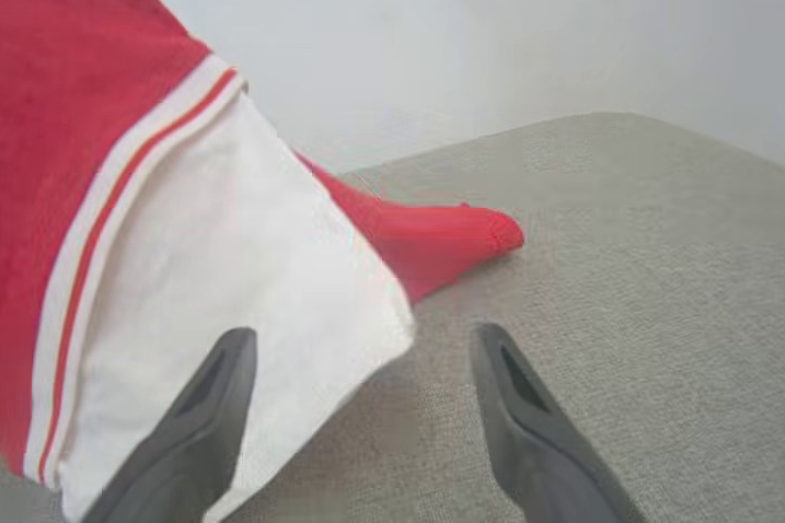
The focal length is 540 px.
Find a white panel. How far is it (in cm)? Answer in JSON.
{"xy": [229, 253], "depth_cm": 20.8}
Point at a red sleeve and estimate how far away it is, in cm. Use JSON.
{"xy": [486, 225], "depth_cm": 28.6}
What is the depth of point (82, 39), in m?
0.193
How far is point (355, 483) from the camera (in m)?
0.206
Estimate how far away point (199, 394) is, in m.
0.094
